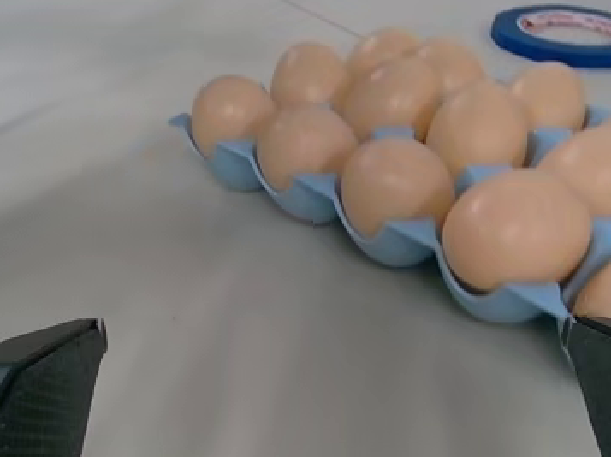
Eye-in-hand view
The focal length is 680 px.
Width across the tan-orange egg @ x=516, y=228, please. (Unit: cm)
The tan-orange egg @ x=516, y=228: about 4.9cm.

